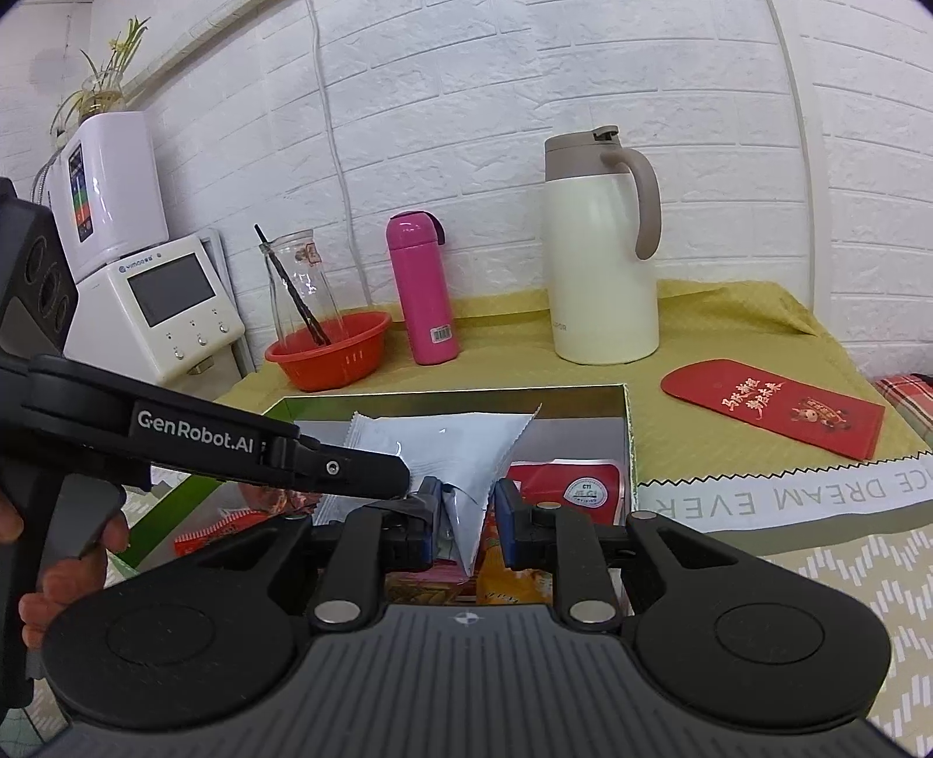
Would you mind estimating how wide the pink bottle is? Somewhere near 6.2 centimeters.
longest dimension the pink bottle Estimated 19.7 centimeters.
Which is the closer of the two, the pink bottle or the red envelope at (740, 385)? the red envelope
